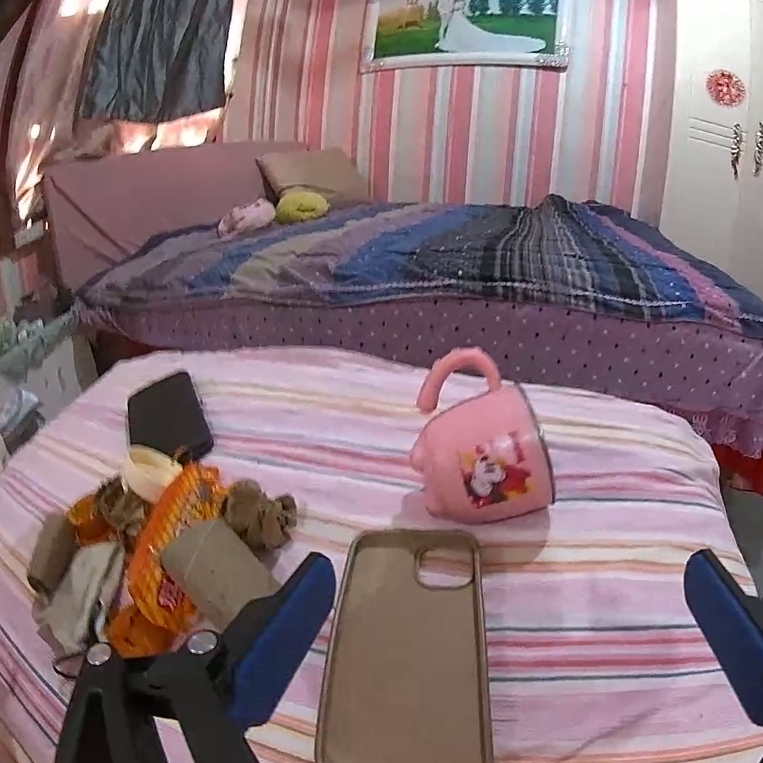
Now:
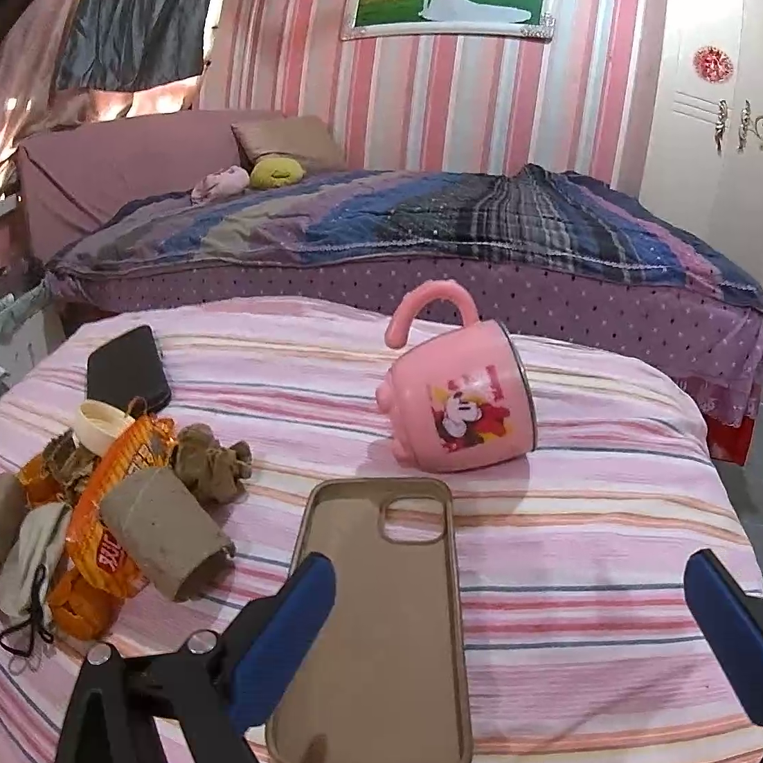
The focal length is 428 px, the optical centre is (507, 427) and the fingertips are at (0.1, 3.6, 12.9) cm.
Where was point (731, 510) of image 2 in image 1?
[738, 553]
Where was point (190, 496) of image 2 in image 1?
[243, 545]
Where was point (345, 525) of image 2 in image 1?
[383, 572]
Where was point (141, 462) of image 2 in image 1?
[191, 509]
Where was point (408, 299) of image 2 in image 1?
[437, 366]
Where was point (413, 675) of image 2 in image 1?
[444, 702]
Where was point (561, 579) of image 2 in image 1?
[577, 621]
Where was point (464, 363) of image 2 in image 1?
[489, 429]
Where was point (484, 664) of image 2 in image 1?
[505, 693]
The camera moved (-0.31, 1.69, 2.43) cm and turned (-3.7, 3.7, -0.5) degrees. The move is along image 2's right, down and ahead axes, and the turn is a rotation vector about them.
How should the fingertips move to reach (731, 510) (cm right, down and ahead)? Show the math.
Match in image 1: (738, 553)
Lens distortion: too large to triangulate
Depth ≈ 24.3 cm
Right of the camera ≈ 14.4 cm
Down from the camera ≈ 5.3 cm
Offset = (right, down, depth) − fingertips = (14.4, 5.3, 24.3) − (0.1, 3.6, 12.9) = (14.3, 1.7, 11.4) cm
Would closing now pinch that exact spot? no
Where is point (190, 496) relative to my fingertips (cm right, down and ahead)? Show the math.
Match in image 1: (243, 545)
Lens distortion: too large to triangulate
Depth ≈ 15.3 cm
Right of the camera ≈ -14.4 cm
Down from the camera ≈ 3.1 cm
Offset = (right, down, depth) − fingertips = (-14.4, 3.1, 15.3) − (0.1, 3.6, 12.9) = (-14.5, -0.5, 2.4) cm
Would closing now pinch that exact spot? no
